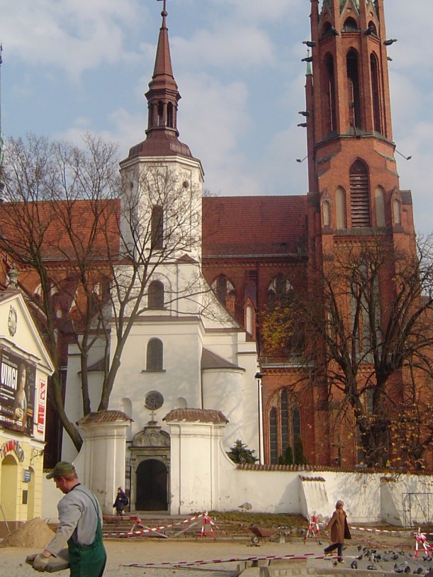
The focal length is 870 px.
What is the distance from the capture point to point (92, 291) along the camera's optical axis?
121 ft

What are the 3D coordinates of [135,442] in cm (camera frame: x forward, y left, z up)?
(3652, 340, -648)

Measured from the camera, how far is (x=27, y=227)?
35249 millimetres

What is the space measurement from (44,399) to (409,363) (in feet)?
50.5

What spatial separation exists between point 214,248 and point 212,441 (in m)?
21.7

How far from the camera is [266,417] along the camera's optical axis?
46.0 m

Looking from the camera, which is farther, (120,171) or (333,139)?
(333,139)

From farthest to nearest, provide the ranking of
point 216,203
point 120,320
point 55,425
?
point 216,203 → point 55,425 → point 120,320

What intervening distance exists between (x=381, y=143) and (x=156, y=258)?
17.4 metres

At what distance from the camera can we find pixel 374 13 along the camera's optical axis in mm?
54208

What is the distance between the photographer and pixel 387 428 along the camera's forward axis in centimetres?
3493

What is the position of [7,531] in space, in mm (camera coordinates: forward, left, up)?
(26930, 6465, -7528)

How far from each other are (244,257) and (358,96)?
1201 centimetres

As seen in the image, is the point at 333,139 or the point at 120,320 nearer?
the point at 120,320

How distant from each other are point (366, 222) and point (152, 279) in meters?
13.7

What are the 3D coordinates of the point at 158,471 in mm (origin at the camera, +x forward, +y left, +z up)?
(36109, 2416, -7620)

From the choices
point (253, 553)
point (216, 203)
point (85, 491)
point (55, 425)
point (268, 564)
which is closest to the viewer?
point (85, 491)

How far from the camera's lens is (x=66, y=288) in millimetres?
47750

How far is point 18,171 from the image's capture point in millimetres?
34357

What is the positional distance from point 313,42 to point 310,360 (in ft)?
79.0

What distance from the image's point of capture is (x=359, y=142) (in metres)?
50.4

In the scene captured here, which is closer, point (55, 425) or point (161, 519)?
point (161, 519)

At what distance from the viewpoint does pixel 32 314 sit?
35404 mm
